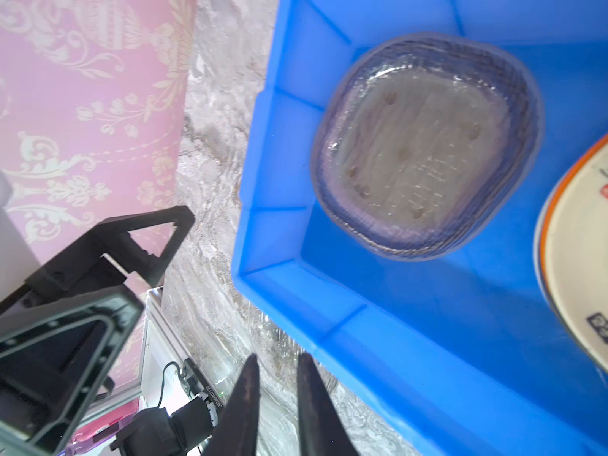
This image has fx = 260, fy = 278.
the blue plastic bin seen at (443, 338) is the destination; in depth from the camera, the plate seen at (575, 252) goes farther
Looking at the plate seen at (575, 252), you'd find the gripper off to the left in this shot.
To come in line with the gripper, the blue plastic bin seen at (443, 338) has to travel across the image to the left.
